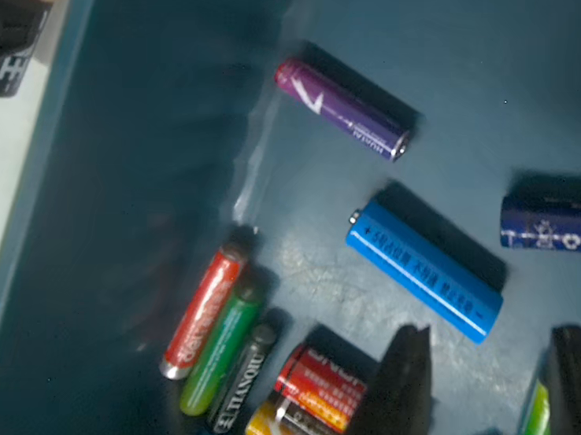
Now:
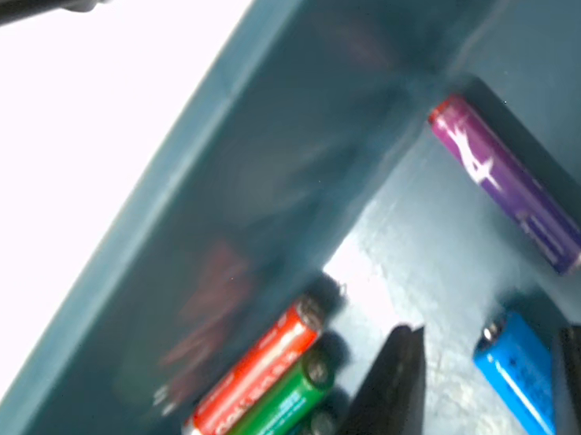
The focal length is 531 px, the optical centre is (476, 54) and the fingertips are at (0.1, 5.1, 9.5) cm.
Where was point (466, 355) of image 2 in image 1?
[345, 244]
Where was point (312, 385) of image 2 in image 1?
[245, 302]
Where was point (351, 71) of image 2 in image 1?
[186, 58]
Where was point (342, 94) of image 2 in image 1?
[186, 76]
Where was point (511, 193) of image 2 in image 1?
[342, 113]
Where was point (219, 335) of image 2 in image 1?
[164, 284]
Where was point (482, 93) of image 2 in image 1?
[312, 50]
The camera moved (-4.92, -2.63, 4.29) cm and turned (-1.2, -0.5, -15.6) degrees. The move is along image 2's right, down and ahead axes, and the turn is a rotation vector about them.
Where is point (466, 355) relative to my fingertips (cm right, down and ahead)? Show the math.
In image 1: (345, 244)
Lens distortion: small
Without the rotation = (345, 244) rotated by (1.2, 0.5, 15.6) degrees = (306, 190)
Shift in y = 190 − 355 = -165 px
Pixels from centre = 190 − 54 = 136 px
Depth = (focal length × move down − pixels from centre × move ahead) ÷ shift = (531 × (-2.63) − 136 × 4.29) ÷ (-165) = (-1396.53 − 583.44) ÷ (-165) = -1979.97 ÷ (-165) = 12.0 cm
Right of the camera ≈ -0.2 cm
Down from the camera ≈ 6.4 cm
From the fingertips = (right, down, depth) − fingertips = (-0.2, 6.4, 12.0) − (0.1, 5.1, 9.5) = (-0.3, 1.3, 2.5) cm
Would the fingertips close on that exact spot? no
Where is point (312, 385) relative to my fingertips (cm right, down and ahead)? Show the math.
In image 1: (245, 302)
Lens distortion: small
Without the rotation = (245, 302) rotated by (1.2, 0.5, 15.6) degrees = (196, 218)
Shift in y = 218 − 385 = -167 px
Pixels from centre = 218 − 54 = 164 px
Depth = (focal length × move down − pixels from centre × move ahead) ÷ shift = (531 × (-2.63) − 164 × 4.29) ÷ (-167) = (-1396.53 − 703.56) ÷ (-167) = -2100.09 ÷ (-167) = 12.6 cm
Right of the camera ≈ -3.9 cm
Down from the camera ≈ 7.4 cm
From the fingertips = (right, down, depth) − fingertips = (-3.9, 7.4, 12.6) − (0.1, 5.1, 9.5) = (-4.0, 2.3, 3.1) cm
Would the fingertips close on that exact spot? no
